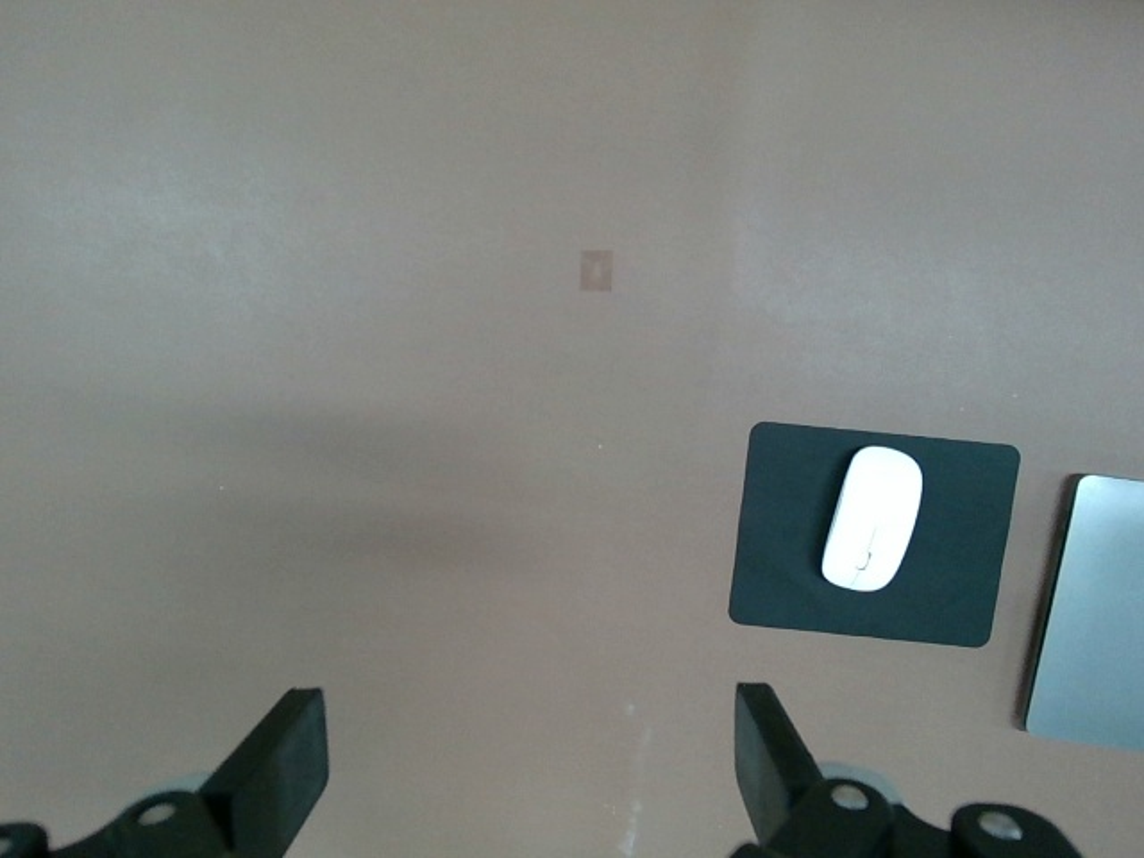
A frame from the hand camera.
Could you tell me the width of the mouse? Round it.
roughly 0.06 m

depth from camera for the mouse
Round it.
roughly 0.51 m

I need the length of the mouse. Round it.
roughly 0.11 m

